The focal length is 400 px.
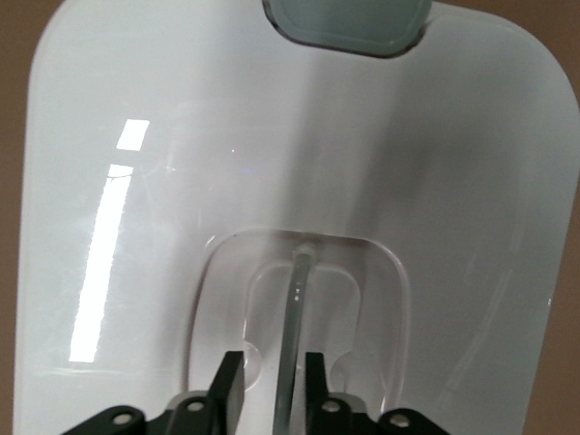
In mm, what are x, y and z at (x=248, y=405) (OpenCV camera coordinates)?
(-22, 100, 211)

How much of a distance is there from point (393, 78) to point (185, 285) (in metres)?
0.148

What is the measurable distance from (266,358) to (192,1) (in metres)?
0.178

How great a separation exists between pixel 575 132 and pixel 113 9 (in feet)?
0.789

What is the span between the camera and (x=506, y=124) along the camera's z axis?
0.680 ft

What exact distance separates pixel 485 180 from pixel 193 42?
0.533 feet

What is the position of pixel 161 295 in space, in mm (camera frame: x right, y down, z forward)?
(-66, 40, 207)

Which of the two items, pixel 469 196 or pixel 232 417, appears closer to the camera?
pixel 232 417

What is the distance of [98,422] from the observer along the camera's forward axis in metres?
0.108

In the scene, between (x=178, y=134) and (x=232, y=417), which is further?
(x=178, y=134)

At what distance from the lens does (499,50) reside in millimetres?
199

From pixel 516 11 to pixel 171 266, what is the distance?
0.279 metres

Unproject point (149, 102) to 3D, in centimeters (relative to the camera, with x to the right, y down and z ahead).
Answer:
(-6.6, -5.4, 19.0)

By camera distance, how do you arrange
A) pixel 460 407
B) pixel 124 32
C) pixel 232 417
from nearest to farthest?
pixel 232 417 < pixel 124 32 < pixel 460 407

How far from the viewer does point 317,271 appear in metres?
0.211

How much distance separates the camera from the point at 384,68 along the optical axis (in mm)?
197

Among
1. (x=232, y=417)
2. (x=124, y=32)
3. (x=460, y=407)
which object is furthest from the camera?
(x=460, y=407)

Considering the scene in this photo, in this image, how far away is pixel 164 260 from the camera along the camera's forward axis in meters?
0.206

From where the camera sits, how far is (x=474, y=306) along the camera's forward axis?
0.224 m

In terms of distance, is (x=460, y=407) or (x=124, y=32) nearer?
(x=124, y=32)

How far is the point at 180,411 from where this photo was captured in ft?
0.375

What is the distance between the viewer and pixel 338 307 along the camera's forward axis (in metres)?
0.215

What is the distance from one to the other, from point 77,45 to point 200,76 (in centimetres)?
5.5
